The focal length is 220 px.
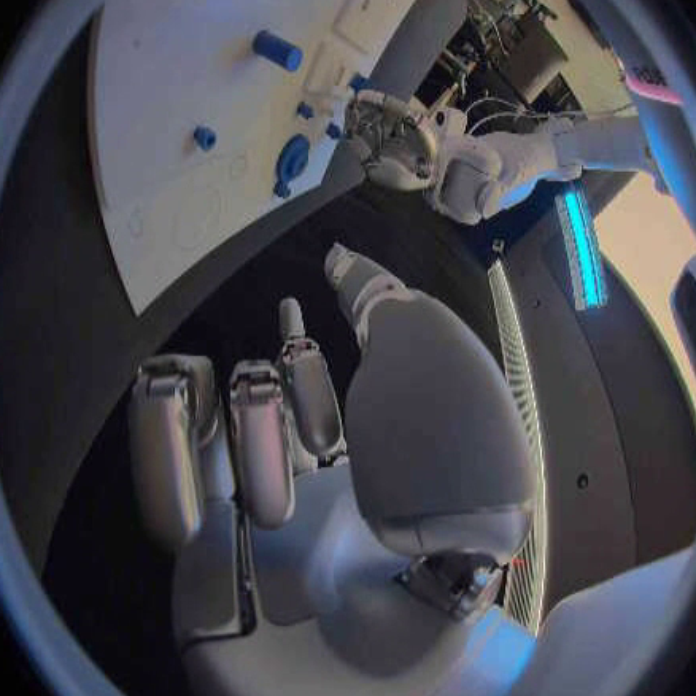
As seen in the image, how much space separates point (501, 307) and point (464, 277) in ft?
1.847

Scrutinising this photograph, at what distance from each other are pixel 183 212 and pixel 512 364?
82.20 inches

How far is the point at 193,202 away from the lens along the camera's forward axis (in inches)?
6.16

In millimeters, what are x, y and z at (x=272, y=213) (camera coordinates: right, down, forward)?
(-132, -185, 332)

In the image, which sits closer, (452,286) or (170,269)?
(170,269)

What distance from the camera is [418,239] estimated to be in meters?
1.611

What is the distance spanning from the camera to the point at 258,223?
308 millimetres

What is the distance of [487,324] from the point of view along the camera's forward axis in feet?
5.818

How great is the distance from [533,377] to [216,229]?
6.342ft

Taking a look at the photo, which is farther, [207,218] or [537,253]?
[537,253]

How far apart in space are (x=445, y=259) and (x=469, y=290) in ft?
1.133

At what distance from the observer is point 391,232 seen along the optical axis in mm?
1410

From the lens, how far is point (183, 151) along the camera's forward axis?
0.348 ft

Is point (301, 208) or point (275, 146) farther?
point (301, 208)

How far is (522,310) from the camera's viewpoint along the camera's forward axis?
1686mm

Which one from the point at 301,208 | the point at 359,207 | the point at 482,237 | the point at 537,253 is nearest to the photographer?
the point at 301,208

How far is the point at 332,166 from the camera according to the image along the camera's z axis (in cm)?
41.1

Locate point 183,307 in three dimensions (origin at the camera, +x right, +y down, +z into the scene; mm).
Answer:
(-229, -44, 247)

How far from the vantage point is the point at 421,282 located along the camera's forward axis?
138.5 centimetres

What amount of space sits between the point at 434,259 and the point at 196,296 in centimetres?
173.5

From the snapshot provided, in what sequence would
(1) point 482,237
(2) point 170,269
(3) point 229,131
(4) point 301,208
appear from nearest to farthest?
(3) point 229,131 < (2) point 170,269 < (4) point 301,208 < (1) point 482,237

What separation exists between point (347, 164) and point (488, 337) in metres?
1.770

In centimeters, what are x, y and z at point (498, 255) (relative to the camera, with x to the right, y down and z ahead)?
(201.7, -99.2, 236.2)
